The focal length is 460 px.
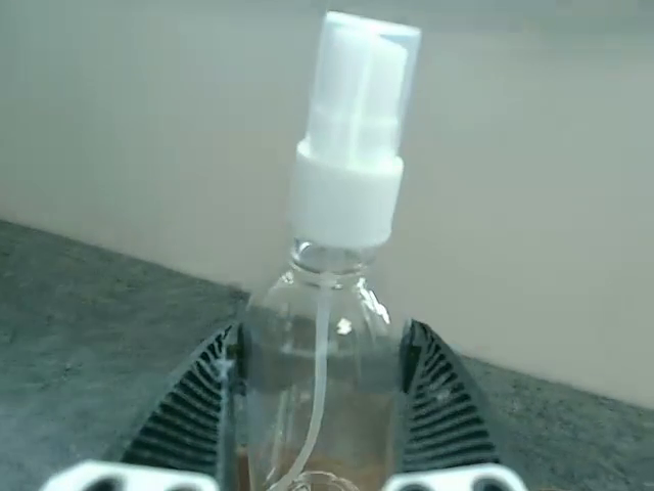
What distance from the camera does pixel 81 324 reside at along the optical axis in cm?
31.3

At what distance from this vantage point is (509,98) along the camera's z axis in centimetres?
25.3

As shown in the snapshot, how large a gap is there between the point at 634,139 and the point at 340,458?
0.734 feet

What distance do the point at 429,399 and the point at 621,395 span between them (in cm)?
26.4

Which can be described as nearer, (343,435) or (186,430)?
(186,430)

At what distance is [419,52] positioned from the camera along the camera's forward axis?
10.24 inches

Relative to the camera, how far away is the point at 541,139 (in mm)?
255

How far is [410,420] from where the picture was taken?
0.09 meters

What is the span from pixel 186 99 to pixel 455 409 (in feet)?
0.98

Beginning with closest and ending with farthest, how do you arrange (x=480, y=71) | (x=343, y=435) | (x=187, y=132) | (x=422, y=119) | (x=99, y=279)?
(x=343, y=435) < (x=480, y=71) < (x=422, y=119) < (x=187, y=132) < (x=99, y=279)

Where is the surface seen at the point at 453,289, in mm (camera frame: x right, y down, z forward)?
(77, 29, 308)

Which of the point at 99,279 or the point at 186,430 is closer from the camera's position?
the point at 186,430

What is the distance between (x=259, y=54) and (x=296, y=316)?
0.23 meters

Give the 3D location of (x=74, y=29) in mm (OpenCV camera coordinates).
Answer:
(-191, -157, 333)

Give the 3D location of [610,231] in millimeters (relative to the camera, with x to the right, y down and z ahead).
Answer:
(154, -8, 261)

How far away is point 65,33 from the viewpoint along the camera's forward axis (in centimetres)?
33.7

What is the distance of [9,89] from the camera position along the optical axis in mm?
376

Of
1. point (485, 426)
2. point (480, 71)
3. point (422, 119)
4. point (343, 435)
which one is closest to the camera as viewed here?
point (485, 426)

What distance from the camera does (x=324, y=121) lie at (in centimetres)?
9.1

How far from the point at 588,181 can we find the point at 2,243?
1.475 feet

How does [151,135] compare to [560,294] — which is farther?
[151,135]

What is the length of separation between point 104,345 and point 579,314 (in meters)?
0.30

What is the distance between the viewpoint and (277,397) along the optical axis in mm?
115
